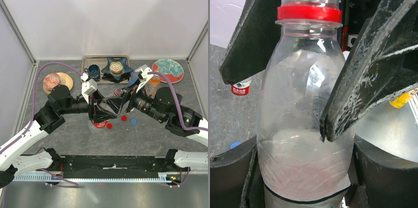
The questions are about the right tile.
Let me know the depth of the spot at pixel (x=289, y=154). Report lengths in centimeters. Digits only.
7.7
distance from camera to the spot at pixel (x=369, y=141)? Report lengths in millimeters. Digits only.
626
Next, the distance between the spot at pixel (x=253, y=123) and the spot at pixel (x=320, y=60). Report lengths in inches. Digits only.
19.7
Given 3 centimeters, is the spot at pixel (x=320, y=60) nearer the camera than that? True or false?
false
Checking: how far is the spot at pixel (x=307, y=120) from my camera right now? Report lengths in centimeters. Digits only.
7.7
